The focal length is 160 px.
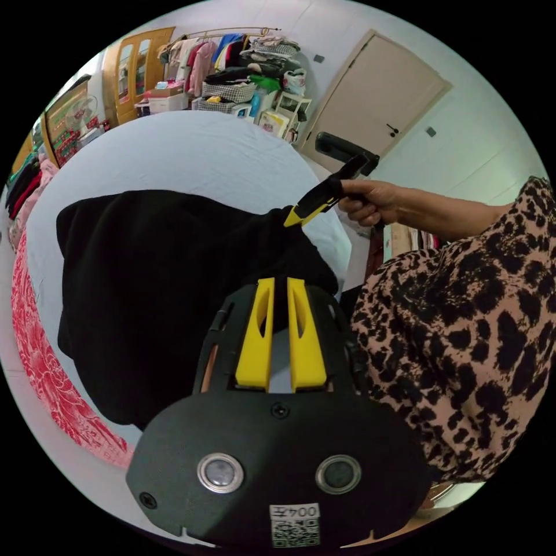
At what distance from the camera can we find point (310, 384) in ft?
0.20

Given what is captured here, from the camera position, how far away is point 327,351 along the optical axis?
7.3 cm

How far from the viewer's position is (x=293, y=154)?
1.694 feet

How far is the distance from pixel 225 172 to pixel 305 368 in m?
0.50

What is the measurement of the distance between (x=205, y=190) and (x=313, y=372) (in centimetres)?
43.9

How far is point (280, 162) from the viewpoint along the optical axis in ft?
1.54

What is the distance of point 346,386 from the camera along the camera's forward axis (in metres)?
0.06

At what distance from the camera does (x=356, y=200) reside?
234 mm

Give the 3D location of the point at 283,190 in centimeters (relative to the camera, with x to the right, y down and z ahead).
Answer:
(0.6, -26.9, 43.2)

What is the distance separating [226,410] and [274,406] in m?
0.02

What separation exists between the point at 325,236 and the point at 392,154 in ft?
8.20

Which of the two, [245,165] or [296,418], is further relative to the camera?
[245,165]

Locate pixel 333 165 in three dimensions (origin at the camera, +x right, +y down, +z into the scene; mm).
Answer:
(760, -1699, 1954)

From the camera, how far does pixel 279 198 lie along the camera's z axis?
41.3 cm

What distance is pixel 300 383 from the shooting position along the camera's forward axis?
2.42 inches

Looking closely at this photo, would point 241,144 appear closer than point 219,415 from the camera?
No

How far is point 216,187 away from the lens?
14.11 inches

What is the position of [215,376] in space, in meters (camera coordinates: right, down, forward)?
(-0.028, 0.040, 0.060)

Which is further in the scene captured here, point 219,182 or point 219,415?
point 219,182

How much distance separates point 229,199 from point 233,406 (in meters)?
0.42

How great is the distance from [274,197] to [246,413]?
0.46 m
